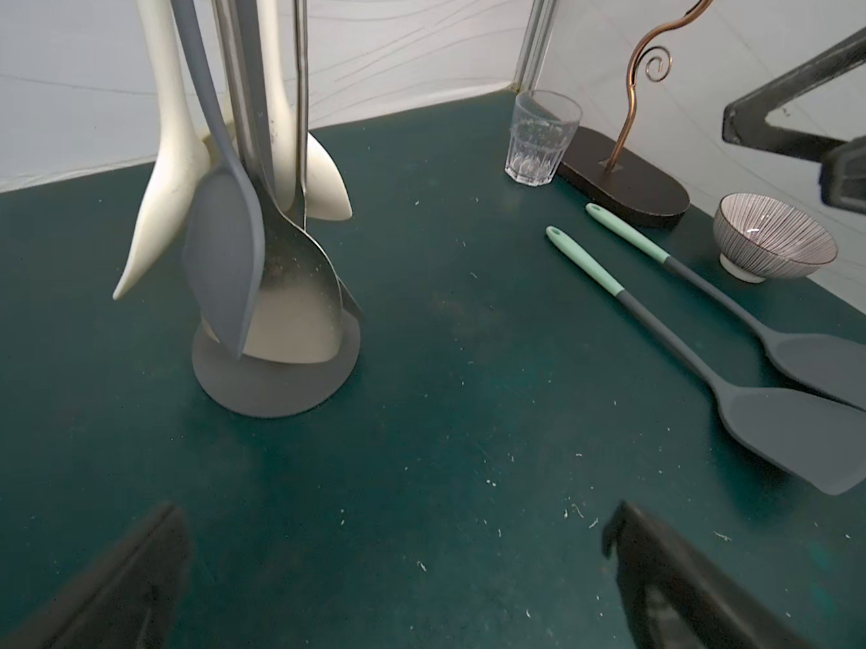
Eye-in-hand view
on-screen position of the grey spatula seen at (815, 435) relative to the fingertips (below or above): above
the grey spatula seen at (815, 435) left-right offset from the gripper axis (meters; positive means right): +0.31
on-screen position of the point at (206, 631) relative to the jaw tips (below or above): below
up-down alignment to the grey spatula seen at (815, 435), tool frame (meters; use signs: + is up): -0.15
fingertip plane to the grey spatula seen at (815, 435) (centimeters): 18
